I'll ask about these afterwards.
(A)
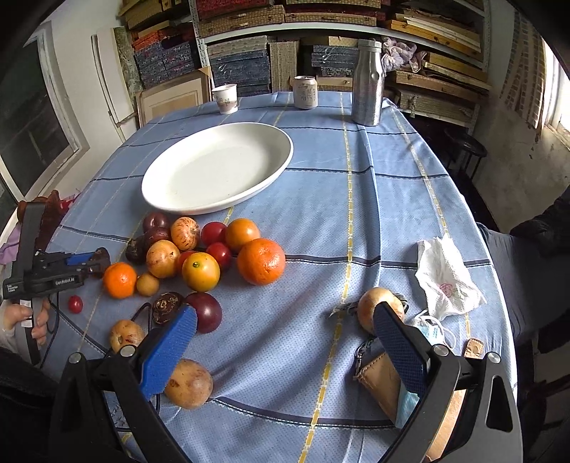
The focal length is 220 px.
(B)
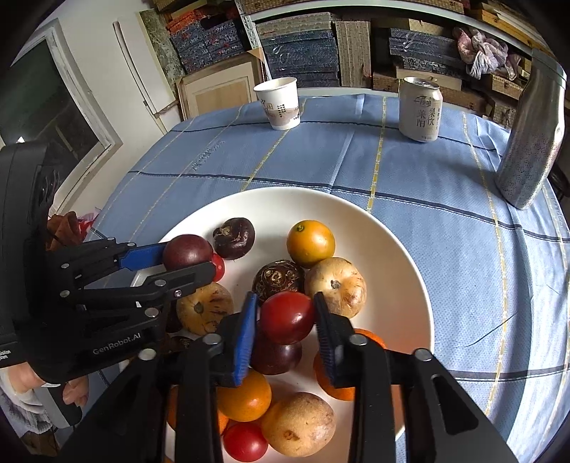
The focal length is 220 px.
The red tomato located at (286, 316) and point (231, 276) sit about 10.5 cm from each other.
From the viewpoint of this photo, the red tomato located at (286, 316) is 10.2 cm away.
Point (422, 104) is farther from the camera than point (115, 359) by 13.9 cm.
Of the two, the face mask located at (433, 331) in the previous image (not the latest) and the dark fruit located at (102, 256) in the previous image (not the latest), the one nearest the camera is the face mask.
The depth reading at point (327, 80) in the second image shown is 93.3 cm.
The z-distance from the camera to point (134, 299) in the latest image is 9.2 cm.
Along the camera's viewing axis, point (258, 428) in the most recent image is 10.2 cm out.
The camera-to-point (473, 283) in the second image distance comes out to 14.1 cm.
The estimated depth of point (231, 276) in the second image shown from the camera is 19.4 cm.
